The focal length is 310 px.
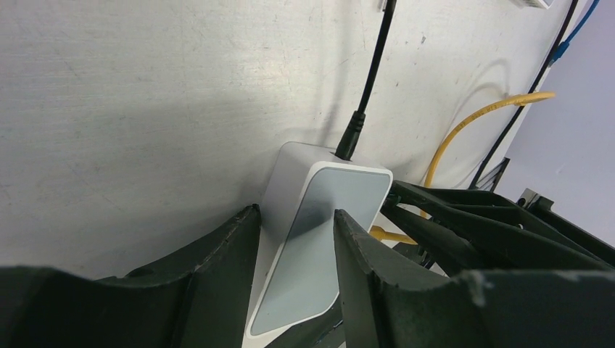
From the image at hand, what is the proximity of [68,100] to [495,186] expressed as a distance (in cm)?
84.6

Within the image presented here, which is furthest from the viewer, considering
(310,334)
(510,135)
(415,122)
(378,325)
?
(510,135)

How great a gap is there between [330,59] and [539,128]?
0.716 meters

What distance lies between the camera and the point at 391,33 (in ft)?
0.541

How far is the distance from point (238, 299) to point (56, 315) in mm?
77

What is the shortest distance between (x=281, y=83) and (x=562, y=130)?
0.742 metres

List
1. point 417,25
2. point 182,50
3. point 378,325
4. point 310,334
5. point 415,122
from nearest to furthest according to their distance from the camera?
point 378,325 → point 182,50 → point 417,25 → point 415,122 → point 310,334

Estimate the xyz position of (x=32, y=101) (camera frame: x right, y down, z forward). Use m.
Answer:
(-0.065, -0.018, 0.073)

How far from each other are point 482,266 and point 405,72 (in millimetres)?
126

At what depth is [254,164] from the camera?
0.136 metres

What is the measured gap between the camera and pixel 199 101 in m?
0.104

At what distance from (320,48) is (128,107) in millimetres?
79

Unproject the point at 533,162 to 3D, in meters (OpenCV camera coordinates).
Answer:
(0.503, -0.034, 0.686)

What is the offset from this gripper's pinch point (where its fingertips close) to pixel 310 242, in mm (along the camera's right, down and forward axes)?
(8, 14, 3)

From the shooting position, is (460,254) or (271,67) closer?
(271,67)

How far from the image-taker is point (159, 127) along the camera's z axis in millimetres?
98

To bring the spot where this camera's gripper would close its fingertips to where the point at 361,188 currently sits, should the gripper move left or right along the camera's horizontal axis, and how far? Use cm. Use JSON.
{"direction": "right", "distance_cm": 3.3}

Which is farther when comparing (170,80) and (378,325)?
(170,80)

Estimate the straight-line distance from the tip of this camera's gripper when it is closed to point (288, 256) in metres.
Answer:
0.020

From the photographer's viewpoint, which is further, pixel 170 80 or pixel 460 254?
pixel 460 254

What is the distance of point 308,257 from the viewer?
0.158 m

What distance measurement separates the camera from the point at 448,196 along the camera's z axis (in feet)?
0.714

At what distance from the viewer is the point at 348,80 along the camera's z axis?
0.515 ft

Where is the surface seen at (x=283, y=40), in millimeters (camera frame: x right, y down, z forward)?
(-8, -51, 117)

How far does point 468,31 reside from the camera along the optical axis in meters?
0.236

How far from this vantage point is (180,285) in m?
0.061

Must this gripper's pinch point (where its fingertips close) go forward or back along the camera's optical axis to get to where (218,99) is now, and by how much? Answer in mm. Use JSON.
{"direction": "back", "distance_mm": 41}
